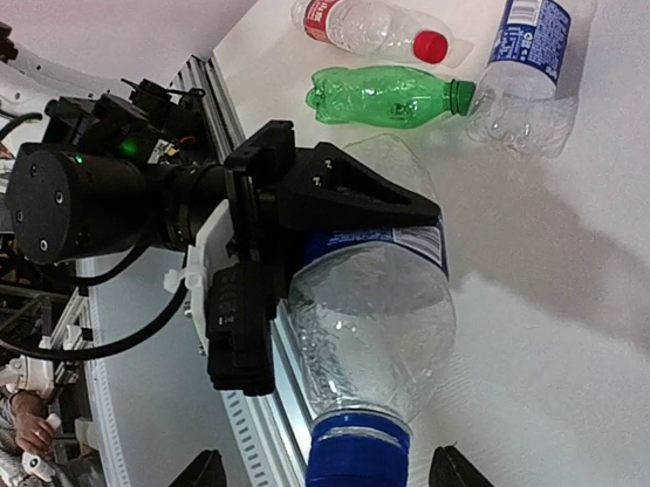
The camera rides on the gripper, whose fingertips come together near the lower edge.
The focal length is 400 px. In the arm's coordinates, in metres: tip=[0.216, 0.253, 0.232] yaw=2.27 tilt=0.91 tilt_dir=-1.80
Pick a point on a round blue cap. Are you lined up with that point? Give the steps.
Round blue cap: pixel (358, 465)
Where the gripper would land, going straight down: (329, 470)
Offset right in the picture: about 0.007 m
Offset up in the picture: about 0.002 m
Picture right, in the arm's axes = (cos(yaw), sin(yaw)) = (cos(2.27), sin(2.27)) = (-0.644, 0.765)
Picture up, in the arm's axes = (-sin(yaw), cos(yaw)) = (-0.765, -0.644)
Move = offset right * picture right + offset up * picture up = 0.007 * (-0.644, 0.765) + 0.002 * (-0.765, -0.644) = (-0.006, 0.004) m
Goal = tip + move = (0.216, 0.253) + (-0.006, 0.004) = (0.210, 0.257) m
Length of the move = sqrt((-0.006)^2 + 0.004^2) = 0.007 m
Lined up (within 0.02 m)? 0.007 < 0.02, so yes
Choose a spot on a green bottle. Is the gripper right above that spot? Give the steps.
Green bottle: pixel (376, 96)
Where the gripper would land, going straight down: (329, 470)
Offset right in the picture: about -0.075 m (as if seen from straight overhead; perspective puts the point's pixel right of the landing spot)
Offset up in the picture: about 0.259 m
Picture right, in the arm's axes = (cos(yaw), sin(yaw)) = (cos(2.27), sin(2.27)) = (-0.644, 0.765)
Picture up, in the arm's axes = (-sin(yaw), cos(yaw)) = (-0.765, -0.644)
Move = offset right * picture right + offset up * picture up = -0.075 * (-0.644, 0.765) + 0.259 * (-0.765, -0.644) = (-0.150, -0.224) m
Goal = tip + move = (0.216, 0.253) + (-0.150, -0.224) = (0.066, 0.029) m
Length of the move = sqrt((-0.150)^2 + (-0.224)^2) = 0.270 m
Lined up (within 0.02 m)? 0.270 >= 0.02, so no
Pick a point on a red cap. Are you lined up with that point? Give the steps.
Red cap: pixel (431, 45)
Where the gripper would land, going straight down: (329, 470)
Offset right in the picture: about -0.014 m (as if seen from straight overhead; perspective puts the point's pixel right of the landing spot)
Offset up in the picture: about 0.299 m
Picture right, in the arm's axes = (cos(yaw), sin(yaw)) = (cos(2.27), sin(2.27)) = (-0.644, 0.765)
Picture up, in the arm's axes = (-sin(yaw), cos(yaw)) = (-0.765, -0.644)
Move = offset right * picture right + offset up * picture up = -0.014 * (-0.644, 0.765) + 0.299 * (-0.765, -0.644) = (-0.220, -0.203) m
Goal = tip + move = (0.216, 0.253) + (-0.220, -0.203) = (-0.004, 0.050) m
Length of the move = sqrt((-0.220)^2 + (-0.203)^2) = 0.299 m
Lined up (within 0.02 m)? 0.299 >= 0.02, so no
